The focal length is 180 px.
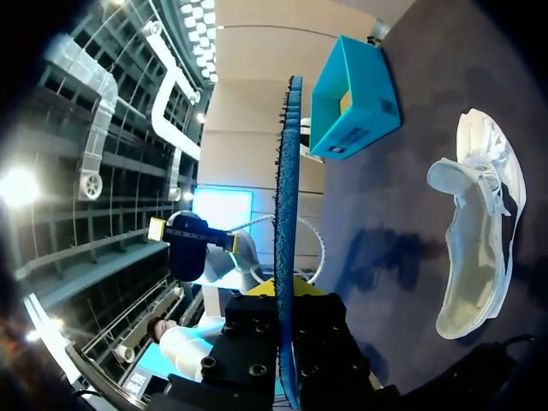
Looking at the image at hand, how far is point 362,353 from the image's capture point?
37.2 centimetres

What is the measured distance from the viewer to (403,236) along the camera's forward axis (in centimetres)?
33.3

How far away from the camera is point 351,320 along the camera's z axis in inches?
19.30

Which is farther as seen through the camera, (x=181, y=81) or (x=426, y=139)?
(x=181, y=81)

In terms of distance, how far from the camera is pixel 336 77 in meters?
0.523

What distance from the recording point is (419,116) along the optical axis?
0.265 metres

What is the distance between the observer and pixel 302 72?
174.8 centimetres

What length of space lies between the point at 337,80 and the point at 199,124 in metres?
5.848

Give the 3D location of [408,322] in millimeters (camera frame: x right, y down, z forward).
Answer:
(254, 233, 257)

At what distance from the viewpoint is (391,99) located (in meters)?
0.324

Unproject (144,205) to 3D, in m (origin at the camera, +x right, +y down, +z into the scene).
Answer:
(-4.260, -0.140, 4.199)

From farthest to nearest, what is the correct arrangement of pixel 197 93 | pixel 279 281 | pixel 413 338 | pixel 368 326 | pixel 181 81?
pixel 197 93
pixel 181 81
pixel 368 326
pixel 413 338
pixel 279 281

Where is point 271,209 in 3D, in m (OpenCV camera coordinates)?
(-0.157, -0.014, 1.986)

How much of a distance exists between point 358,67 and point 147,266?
6.271m

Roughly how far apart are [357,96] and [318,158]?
5.184ft

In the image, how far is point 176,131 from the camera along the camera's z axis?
3.981 metres

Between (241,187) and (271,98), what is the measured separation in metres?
1.148

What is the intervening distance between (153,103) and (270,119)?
3.603 metres

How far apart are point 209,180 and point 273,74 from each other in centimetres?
154.1

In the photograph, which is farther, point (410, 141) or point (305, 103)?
point (305, 103)

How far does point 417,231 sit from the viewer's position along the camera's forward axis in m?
0.291

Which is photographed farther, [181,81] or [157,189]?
[157,189]

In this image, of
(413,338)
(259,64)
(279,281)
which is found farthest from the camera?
(259,64)
